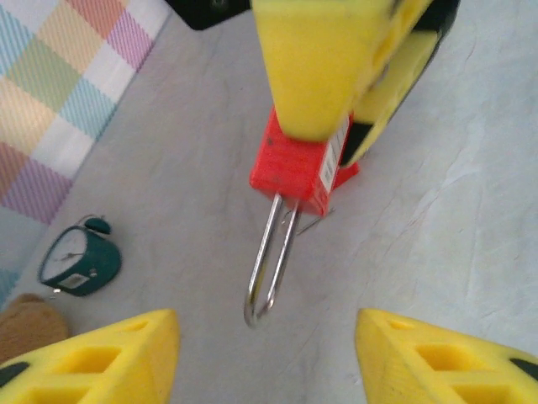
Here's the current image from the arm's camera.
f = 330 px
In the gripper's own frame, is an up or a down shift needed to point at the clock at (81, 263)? It's down.
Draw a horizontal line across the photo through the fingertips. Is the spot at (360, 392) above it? No.
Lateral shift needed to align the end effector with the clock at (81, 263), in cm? Maybe 22.3 cm to the left.
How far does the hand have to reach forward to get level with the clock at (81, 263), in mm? Approximately 258 mm.
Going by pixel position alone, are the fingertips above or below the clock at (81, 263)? The fingertips appear below the clock at (81, 263) in the image.
